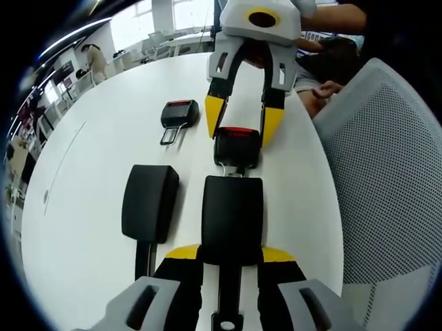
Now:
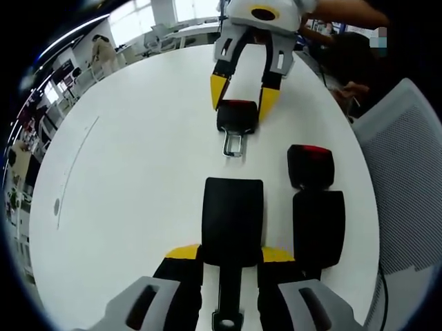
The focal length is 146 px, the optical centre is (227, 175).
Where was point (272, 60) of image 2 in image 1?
moved
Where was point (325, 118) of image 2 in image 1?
hidden
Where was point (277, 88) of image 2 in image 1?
moved
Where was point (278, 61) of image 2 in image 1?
moved
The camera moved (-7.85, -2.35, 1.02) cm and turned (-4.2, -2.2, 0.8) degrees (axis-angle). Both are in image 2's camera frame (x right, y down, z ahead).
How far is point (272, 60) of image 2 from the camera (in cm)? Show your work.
In image 1: it moved, so can't triangulate
Depth ≈ 13.6 cm
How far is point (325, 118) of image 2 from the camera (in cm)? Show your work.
In image 1: hidden, so can't triangulate
Depth ≈ 19.8 cm
